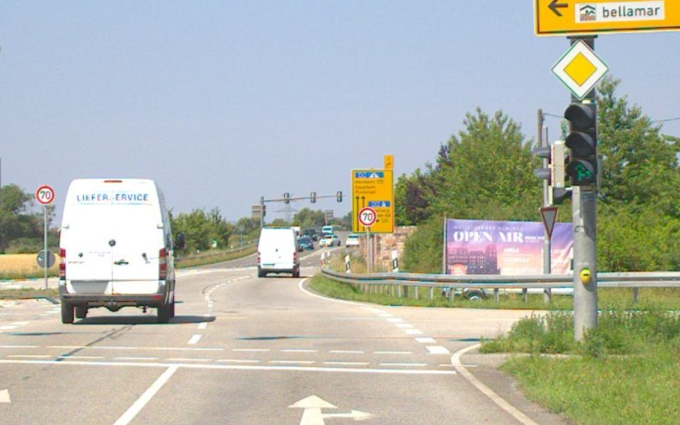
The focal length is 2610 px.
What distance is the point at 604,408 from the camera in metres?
23.7

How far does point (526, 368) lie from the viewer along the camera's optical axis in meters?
31.5

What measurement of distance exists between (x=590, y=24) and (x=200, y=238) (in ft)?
53.1

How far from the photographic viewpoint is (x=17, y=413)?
23.6 m

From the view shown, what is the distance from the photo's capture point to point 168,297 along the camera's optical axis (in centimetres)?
4636

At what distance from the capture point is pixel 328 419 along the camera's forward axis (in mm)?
23462

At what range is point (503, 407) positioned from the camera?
2537cm

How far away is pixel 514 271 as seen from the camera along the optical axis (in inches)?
2577

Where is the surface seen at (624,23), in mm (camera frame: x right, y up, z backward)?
(3882, 2556, -35686)

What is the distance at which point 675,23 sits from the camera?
3554 cm

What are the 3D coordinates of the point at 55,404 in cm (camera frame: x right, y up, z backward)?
(-272, -182, -2494)

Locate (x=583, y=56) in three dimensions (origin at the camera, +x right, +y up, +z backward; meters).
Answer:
(3.31, 2.11, -35.55)

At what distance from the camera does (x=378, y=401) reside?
25.9 meters
